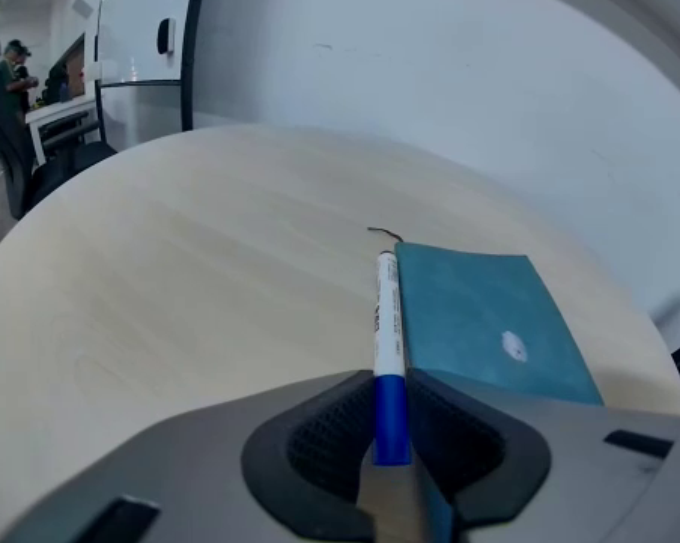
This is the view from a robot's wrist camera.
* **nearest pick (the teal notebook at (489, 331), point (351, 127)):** the teal notebook at (489, 331)
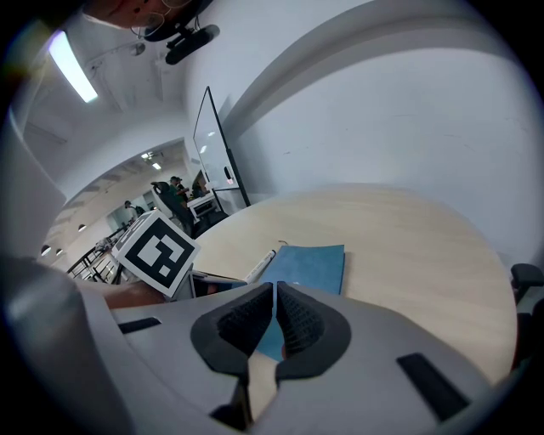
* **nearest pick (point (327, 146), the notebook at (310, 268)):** the notebook at (310, 268)
